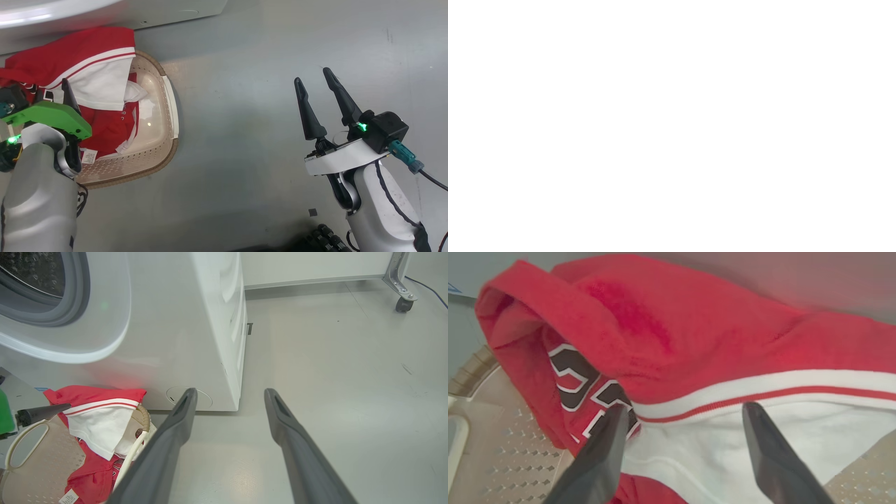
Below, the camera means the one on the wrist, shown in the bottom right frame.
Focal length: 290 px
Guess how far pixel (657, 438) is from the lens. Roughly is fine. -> 15 cm
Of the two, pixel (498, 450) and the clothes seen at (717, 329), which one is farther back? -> pixel (498, 450)
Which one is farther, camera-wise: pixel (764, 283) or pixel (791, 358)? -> pixel (764, 283)
